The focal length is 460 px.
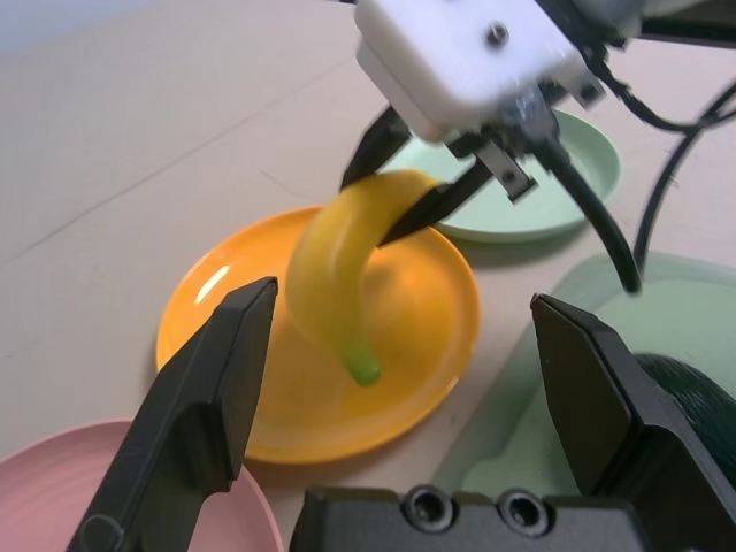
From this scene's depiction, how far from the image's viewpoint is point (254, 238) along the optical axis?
1.144 feet

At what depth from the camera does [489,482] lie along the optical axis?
0.685 feet

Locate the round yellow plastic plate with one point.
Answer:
(436, 345)

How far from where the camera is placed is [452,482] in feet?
0.699

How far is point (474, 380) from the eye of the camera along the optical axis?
0.821 feet

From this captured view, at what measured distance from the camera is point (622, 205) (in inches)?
12.95

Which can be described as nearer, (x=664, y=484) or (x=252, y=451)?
(x=664, y=484)

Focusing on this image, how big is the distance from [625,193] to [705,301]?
0.352 ft

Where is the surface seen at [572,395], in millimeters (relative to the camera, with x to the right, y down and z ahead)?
(46, 26, 101)

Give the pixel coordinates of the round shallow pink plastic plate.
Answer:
(45,495)

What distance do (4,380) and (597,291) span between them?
387 millimetres

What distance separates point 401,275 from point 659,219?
185 mm

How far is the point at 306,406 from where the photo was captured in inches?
9.97

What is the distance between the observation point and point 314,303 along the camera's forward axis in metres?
0.233

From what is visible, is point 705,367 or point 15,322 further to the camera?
point 15,322

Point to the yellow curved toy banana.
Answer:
[327, 270]

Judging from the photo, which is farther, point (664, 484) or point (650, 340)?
point (650, 340)

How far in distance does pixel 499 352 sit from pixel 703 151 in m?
0.258

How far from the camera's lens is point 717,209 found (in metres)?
0.312

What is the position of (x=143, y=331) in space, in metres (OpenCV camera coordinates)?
(-0.154, 0.036, 0.310)
